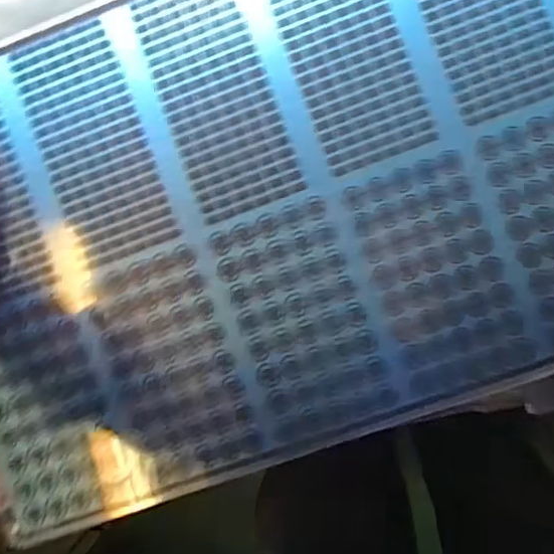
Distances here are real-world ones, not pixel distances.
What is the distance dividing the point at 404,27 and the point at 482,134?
9.1 centimetres

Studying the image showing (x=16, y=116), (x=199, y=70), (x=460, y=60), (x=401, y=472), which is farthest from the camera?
(x=401, y=472)

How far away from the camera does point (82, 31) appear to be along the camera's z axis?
41.0 cm

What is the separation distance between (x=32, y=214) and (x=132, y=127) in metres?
0.105

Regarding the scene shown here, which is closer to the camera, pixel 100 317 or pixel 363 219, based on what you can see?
pixel 363 219

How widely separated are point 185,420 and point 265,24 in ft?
0.973

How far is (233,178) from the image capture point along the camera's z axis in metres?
0.411

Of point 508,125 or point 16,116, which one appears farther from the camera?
point 16,116

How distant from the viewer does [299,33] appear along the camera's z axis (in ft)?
1.243

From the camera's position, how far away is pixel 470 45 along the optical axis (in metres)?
0.357

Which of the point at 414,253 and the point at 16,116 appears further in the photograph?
the point at 16,116

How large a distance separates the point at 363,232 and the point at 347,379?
0.345ft

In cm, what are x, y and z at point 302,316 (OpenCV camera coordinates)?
(2.0, 2.3, 42.3)

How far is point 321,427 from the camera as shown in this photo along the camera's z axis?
1.434ft

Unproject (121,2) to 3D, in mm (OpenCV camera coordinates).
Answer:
(-115, -205, 405)

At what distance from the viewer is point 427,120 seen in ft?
1.225

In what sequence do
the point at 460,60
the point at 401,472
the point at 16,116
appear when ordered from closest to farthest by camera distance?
the point at 460,60, the point at 16,116, the point at 401,472

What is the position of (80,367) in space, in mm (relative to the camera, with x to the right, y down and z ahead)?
(-144, 60, 472)

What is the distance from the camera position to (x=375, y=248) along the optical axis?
0.400 metres

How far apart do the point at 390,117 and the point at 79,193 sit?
237 mm

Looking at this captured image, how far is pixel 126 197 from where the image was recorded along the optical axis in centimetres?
43.4

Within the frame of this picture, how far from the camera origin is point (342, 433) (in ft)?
1.432

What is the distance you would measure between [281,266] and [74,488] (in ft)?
0.765
